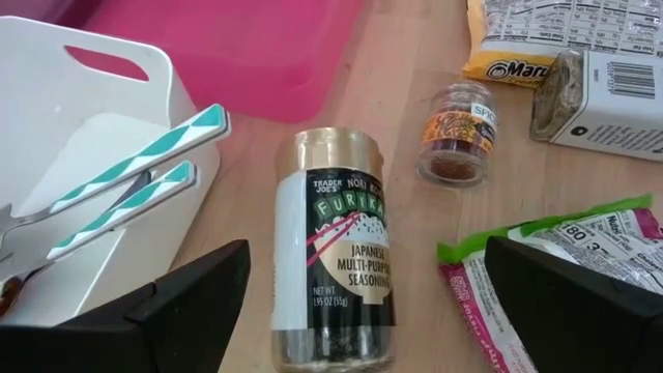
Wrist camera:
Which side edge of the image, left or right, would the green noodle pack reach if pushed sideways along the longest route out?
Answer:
left
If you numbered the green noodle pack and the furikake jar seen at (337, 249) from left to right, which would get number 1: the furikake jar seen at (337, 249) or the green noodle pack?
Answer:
the furikake jar
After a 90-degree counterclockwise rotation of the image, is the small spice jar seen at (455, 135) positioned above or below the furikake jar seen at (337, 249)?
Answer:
above
